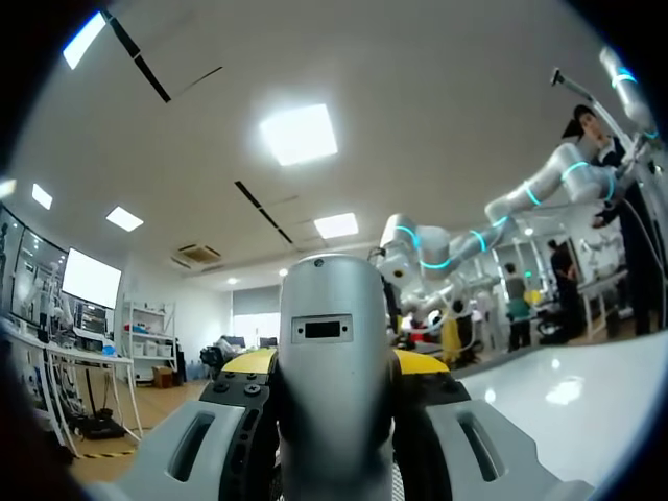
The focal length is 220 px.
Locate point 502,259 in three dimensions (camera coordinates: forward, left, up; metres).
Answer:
(4.323, -3.976, -0.024)

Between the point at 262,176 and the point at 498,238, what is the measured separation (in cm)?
230.5

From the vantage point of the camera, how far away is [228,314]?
5.293 m

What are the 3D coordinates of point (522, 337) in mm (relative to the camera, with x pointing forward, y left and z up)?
(2086, -2486, -1077)

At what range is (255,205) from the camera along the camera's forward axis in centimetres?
267.8

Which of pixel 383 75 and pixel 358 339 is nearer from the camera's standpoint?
pixel 358 339

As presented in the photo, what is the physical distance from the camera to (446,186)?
2.737 m

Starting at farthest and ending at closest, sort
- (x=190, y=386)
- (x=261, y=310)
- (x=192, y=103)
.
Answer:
(x=261, y=310) → (x=190, y=386) → (x=192, y=103)

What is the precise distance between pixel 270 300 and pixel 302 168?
3803mm

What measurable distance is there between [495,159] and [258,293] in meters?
5.610

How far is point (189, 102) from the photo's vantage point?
115.5 centimetres

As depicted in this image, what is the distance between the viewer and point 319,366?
0.253 feet

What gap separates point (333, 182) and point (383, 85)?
4.371ft

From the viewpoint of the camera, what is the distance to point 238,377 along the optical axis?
7.6cm

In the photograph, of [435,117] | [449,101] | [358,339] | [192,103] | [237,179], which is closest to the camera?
[358,339]

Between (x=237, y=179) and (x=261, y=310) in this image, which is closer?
(x=237, y=179)

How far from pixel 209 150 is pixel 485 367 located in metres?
2.511

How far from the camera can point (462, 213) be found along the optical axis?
3.456 m

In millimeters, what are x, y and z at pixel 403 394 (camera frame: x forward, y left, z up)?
(69, -24, -50)

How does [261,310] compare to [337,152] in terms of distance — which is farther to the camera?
[261,310]

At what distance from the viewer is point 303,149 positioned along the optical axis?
191.5 centimetres

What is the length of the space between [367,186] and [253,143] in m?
1.490

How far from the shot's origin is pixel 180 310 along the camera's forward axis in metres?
3.940
